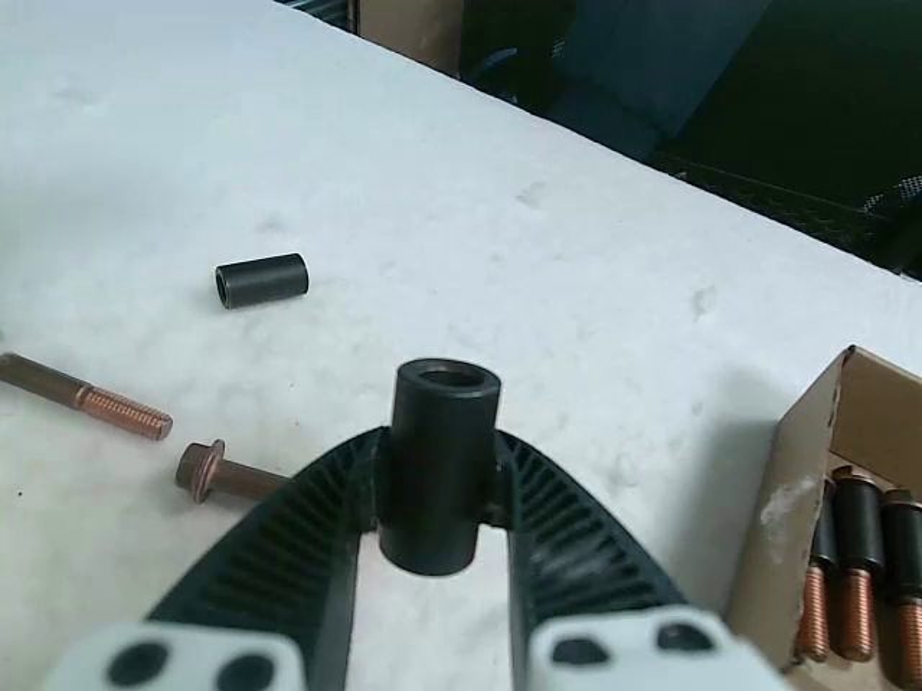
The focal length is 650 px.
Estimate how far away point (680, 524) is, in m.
0.24
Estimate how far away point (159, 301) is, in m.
0.27
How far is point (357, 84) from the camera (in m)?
0.42
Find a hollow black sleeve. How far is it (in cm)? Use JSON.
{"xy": [441, 462], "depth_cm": 12.1}
